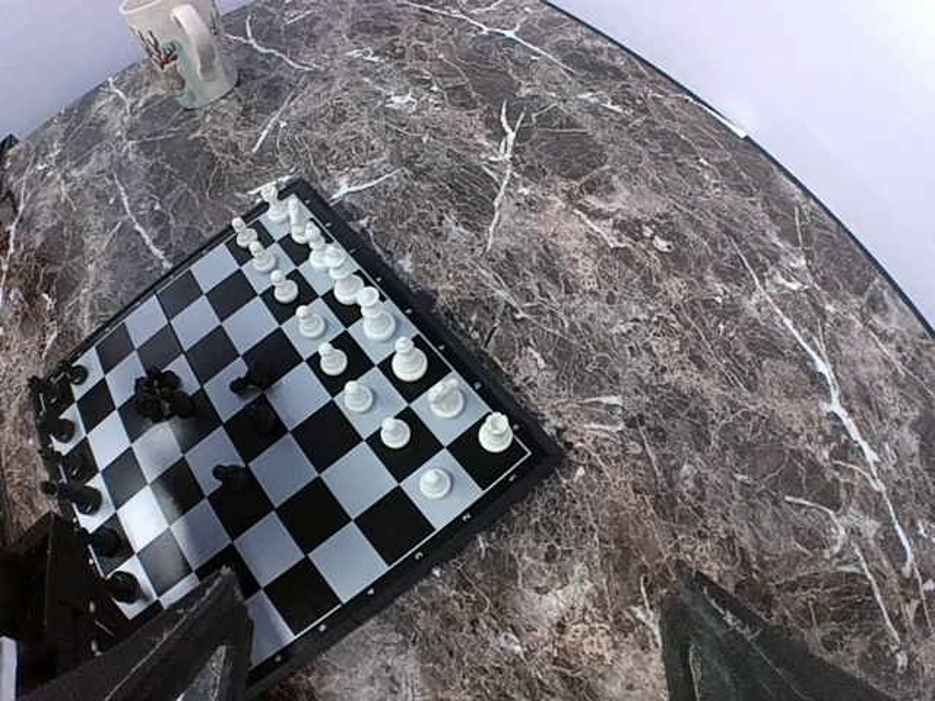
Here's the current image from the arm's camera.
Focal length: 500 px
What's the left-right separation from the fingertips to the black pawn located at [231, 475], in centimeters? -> 12.5 centimeters left
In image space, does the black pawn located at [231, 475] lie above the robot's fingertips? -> yep
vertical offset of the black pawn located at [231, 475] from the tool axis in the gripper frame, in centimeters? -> 8.5 centimeters down
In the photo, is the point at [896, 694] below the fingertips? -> yep
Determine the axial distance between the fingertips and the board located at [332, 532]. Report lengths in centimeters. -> ~12.1 centimeters
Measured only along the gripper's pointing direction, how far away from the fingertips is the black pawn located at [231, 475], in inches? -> ~5.5 inches
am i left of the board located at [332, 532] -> nope
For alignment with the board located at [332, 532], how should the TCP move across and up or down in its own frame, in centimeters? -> 6.5 centimeters left; 10.6 centimeters down
